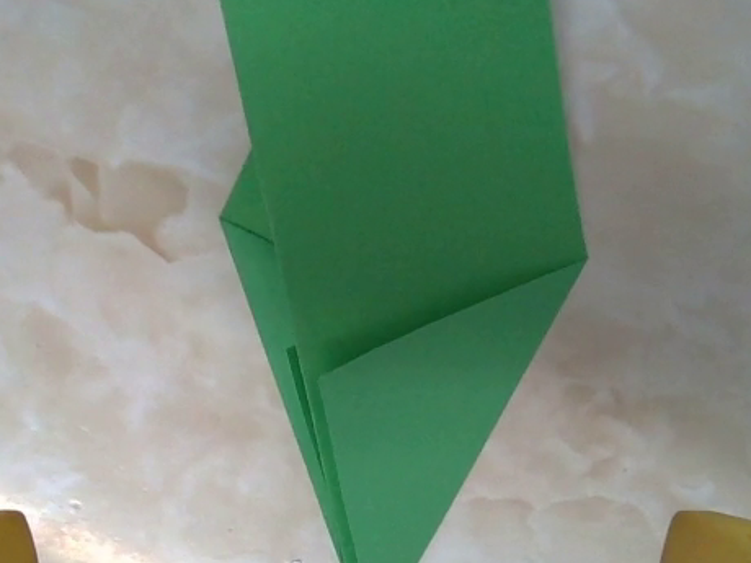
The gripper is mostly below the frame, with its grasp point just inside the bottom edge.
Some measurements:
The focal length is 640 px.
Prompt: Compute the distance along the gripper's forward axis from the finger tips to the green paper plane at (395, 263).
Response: 3.6 inches

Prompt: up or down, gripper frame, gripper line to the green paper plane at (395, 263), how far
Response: 0.3 inches up

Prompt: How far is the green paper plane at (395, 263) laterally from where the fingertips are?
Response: 0.5 inches right

